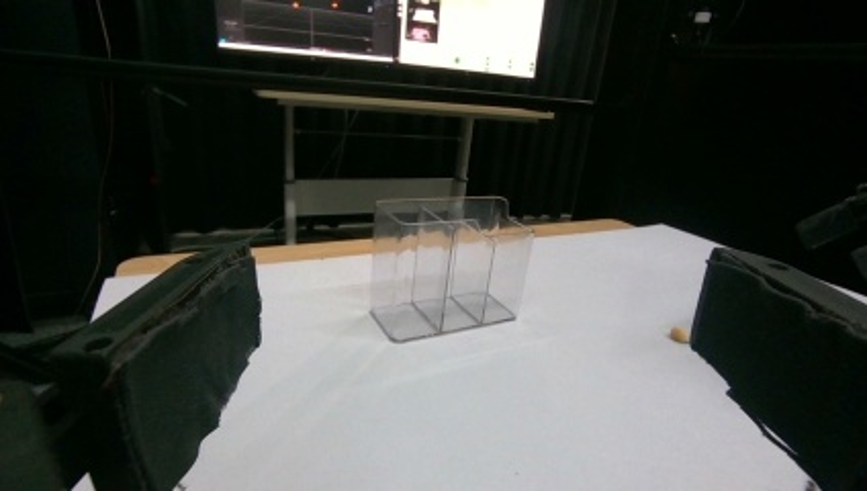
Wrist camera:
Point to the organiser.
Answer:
column 450, row 269
